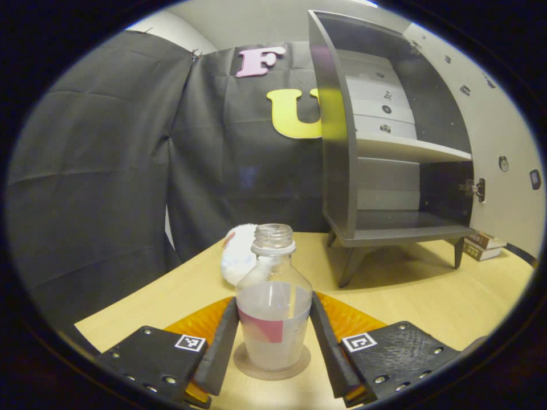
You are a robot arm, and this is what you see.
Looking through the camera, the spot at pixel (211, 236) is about 35.0 inches away.
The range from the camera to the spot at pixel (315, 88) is 28.9 inches.
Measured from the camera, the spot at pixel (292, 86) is 29.5 inches away.
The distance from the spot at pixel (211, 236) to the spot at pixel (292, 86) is 38.6 inches.
